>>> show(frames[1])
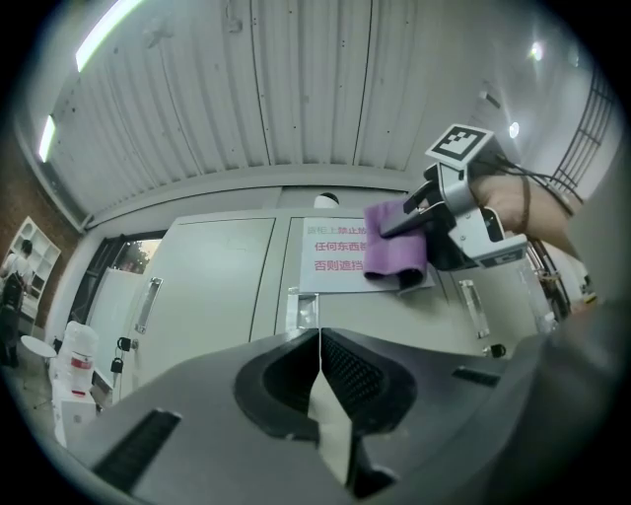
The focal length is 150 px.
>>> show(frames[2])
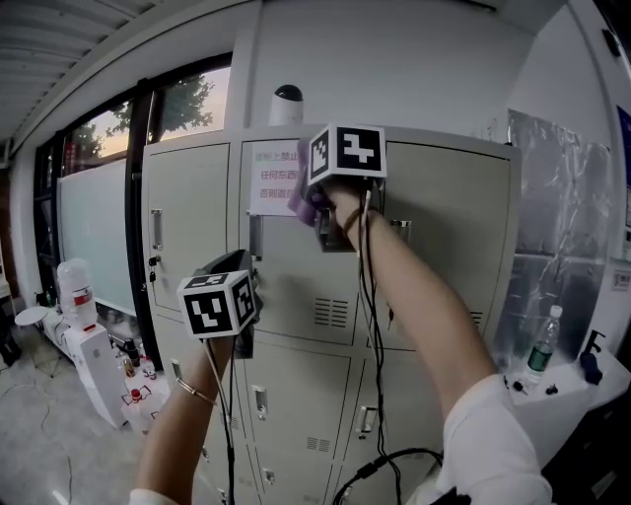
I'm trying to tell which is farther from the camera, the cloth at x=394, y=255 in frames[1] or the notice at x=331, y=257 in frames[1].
notice
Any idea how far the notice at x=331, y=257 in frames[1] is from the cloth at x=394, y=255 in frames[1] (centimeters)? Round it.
9
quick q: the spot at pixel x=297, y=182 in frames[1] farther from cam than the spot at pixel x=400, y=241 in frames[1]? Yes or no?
yes
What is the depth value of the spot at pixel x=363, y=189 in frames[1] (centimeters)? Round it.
119
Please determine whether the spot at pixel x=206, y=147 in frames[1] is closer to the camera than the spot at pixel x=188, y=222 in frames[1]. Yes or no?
no
